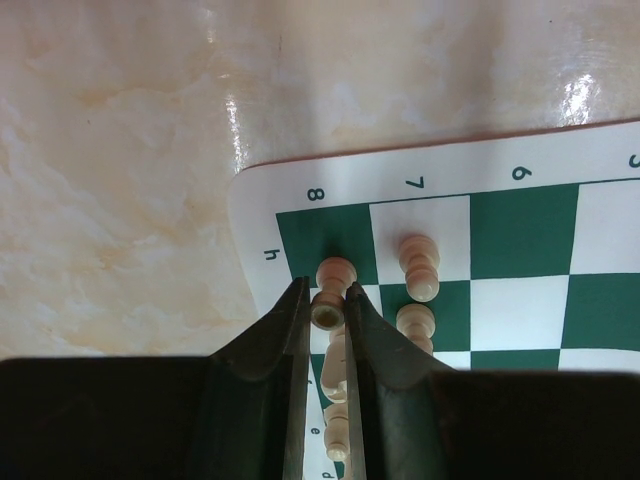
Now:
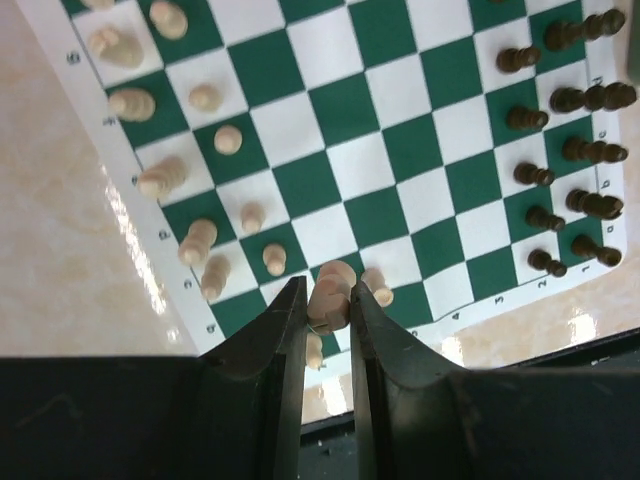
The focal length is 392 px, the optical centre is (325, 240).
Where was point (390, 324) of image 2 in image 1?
on the gripper
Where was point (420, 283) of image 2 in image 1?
out of view
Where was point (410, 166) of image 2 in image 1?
out of view
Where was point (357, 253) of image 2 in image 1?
out of view
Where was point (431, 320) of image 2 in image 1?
out of view
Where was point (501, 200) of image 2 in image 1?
out of view
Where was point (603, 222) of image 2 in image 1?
out of view
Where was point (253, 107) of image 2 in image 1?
hidden
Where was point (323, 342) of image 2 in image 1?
out of view
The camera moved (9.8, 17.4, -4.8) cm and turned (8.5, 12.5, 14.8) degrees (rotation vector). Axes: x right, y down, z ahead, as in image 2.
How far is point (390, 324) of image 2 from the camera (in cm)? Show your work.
Same point in image 1: it moves with the camera, so can't triangulate
Depth by eye ~ 9.9 cm
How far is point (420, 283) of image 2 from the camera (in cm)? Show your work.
Same point in image 1: out of view, so can't triangulate
Depth by eye ~ 28.8 cm
